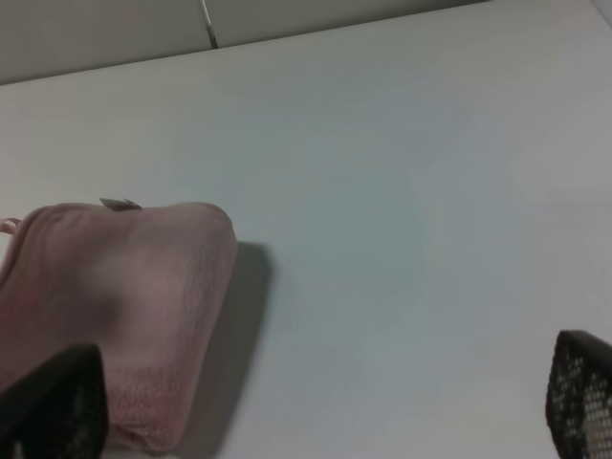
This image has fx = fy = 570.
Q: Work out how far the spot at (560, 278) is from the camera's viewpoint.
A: about 39.9 cm
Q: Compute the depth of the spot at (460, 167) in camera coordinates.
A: about 47.7 cm
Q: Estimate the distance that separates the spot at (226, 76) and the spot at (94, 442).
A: about 53.7 cm
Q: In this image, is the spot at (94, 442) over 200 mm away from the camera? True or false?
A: false
